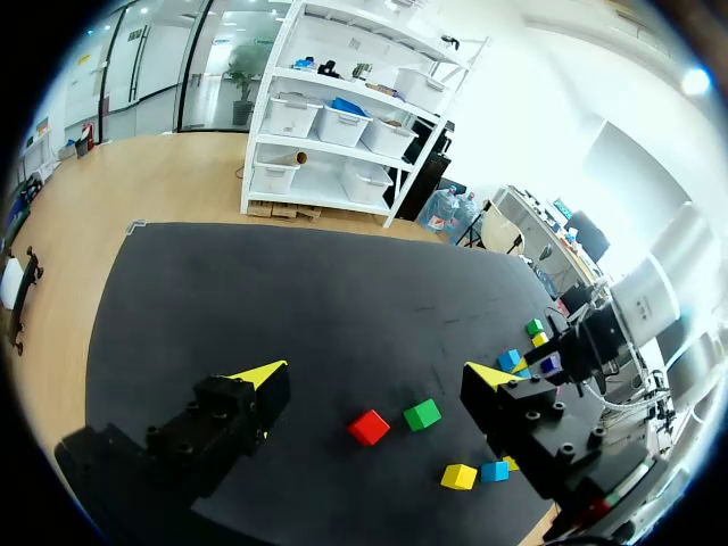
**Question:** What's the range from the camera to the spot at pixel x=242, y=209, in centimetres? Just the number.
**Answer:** 136.0

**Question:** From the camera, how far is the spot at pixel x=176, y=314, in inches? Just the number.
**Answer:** 8.7

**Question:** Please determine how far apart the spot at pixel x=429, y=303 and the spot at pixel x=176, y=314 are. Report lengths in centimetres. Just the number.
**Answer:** 40.2

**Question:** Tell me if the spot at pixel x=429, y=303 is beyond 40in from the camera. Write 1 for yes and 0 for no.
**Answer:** 0

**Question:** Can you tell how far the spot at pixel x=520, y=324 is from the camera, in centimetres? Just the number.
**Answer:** 51.1

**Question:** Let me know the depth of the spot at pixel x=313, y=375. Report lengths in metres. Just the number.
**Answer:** 0.260

